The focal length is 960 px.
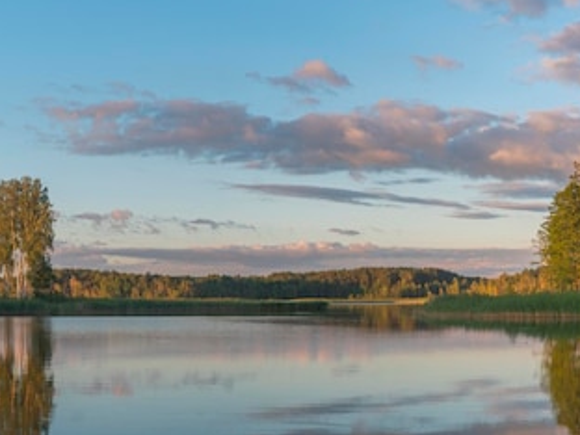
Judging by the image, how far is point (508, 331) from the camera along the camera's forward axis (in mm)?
50112

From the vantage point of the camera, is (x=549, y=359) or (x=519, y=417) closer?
(x=519, y=417)

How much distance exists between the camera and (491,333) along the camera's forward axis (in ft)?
159

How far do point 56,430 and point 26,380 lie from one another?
324 inches

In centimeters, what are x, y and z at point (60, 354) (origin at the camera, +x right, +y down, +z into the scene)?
(-771, 459, 3180)

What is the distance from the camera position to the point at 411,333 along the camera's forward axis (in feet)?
160

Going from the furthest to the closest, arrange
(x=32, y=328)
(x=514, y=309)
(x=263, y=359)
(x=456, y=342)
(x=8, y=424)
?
(x=514, y=309) > (x=32, y=328) > (x=456, y=342) > (x=263, y=359) > (x=8, y=424)

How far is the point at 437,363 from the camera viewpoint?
29.4 meters

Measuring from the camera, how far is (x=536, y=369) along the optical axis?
27499 millimetres

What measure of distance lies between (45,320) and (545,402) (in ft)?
180

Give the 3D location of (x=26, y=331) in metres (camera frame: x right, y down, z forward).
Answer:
(-13.54, 5.88, 48.68)

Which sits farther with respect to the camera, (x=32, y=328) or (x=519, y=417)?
(x=32, y=328)

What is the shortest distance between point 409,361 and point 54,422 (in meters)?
16.0

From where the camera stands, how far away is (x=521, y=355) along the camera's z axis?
32.7 metres

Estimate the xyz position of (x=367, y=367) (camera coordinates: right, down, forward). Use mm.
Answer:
(2220, 4322, 27770)

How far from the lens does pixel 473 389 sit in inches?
869

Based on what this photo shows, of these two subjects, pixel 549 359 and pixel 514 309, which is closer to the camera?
pixel 549 359

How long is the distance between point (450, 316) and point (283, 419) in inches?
2290

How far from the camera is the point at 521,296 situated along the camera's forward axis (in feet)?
227

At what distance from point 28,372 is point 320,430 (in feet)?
39.2

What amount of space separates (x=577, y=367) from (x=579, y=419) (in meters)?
11.0

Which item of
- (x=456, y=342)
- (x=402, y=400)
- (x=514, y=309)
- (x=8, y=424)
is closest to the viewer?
(x=8, y=424)

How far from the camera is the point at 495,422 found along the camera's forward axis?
16.6 m
